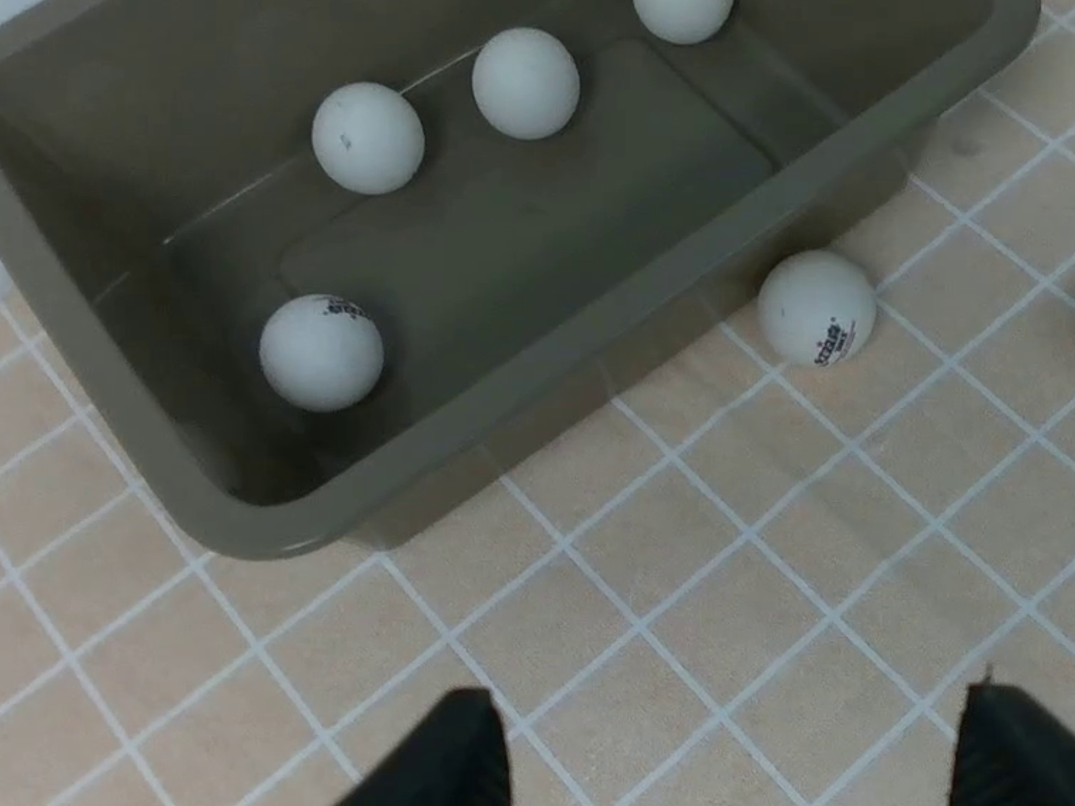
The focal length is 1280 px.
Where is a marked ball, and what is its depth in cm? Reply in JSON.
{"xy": [818, 307], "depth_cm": 42.0}
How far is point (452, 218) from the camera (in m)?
0.486
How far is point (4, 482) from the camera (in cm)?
45.1
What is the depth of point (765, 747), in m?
0.393
